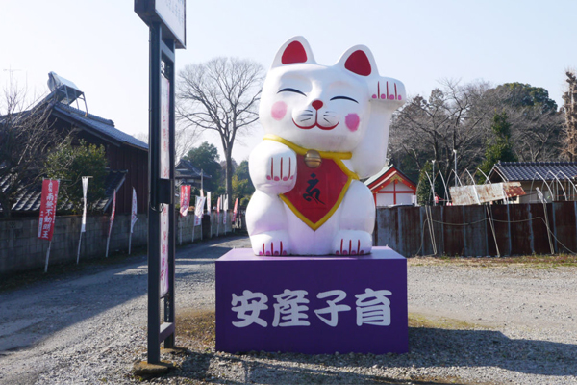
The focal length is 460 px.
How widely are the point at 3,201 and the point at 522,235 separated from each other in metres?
13.3

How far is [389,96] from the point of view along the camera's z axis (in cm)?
468

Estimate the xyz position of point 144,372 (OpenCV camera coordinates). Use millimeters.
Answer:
(-1139, 1421, 3609)

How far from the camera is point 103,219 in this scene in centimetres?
1407

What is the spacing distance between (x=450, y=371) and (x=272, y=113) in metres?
2.83

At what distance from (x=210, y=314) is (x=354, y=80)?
11.1 feet

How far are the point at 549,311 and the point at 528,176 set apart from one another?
53.2 feet

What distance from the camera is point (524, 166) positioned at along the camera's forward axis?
21.2m

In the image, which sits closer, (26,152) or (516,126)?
(26,152)

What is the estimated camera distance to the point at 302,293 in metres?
4.17

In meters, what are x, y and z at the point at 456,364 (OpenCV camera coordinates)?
(1.43, 1.46, 3.88)

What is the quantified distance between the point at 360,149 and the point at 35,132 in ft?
32.2

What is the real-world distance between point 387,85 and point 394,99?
0.55ft

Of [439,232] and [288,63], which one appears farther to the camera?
[439,232]

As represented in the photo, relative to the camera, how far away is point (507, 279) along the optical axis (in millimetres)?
9016

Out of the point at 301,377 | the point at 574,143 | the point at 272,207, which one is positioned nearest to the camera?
the point at 301,377

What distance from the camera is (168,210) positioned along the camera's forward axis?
4.32m

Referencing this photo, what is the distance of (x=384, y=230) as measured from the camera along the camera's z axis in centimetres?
1312

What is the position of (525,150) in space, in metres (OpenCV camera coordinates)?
(16.25, -2.87, 31.23)

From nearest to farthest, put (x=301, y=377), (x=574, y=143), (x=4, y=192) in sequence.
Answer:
(x=301, y=377)
(x=4, y=192)
(x=574, y=143)

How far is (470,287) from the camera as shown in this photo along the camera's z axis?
820cm

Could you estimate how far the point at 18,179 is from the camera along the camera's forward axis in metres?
10.8

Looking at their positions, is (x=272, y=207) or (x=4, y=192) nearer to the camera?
(x=272, y=207)
